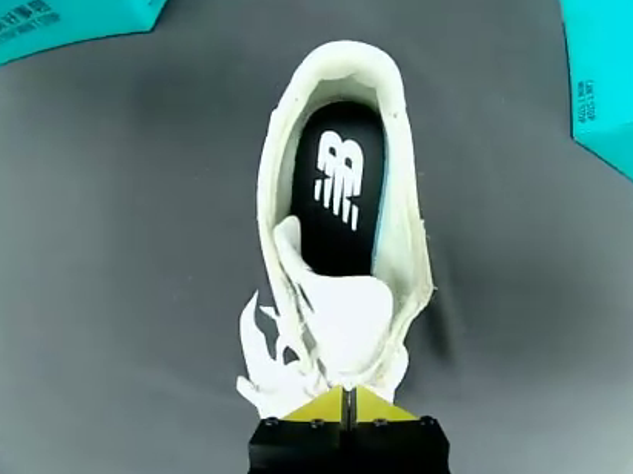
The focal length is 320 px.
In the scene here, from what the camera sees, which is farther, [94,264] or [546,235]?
[546,235]

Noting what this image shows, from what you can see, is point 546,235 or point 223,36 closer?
point 223,36

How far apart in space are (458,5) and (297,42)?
0.167m

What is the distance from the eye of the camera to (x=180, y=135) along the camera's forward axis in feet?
0.744

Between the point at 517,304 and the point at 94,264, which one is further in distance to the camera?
the point at 517,304

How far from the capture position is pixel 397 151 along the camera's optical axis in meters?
0.150

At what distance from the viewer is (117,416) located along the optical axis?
0.231 metres

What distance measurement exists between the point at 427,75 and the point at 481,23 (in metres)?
0.103

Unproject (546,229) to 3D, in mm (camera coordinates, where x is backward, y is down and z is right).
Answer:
(-250, -12, 215)

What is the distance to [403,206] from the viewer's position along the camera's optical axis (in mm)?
152

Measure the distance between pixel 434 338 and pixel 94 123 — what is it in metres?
0.347

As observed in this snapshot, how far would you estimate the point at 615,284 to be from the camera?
261mm

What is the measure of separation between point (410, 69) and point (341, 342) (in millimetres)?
225

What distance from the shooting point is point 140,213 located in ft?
0.745

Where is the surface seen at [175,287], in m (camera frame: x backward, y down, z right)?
(-0.231, 0.037, -0.109)

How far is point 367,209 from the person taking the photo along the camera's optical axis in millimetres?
194

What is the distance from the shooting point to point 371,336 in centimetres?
12.1

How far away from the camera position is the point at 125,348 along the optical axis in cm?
23.0

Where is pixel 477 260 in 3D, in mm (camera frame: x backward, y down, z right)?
(-245, 17, 133)

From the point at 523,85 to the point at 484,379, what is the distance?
29.1 centimetres

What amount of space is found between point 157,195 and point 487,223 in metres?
0.267
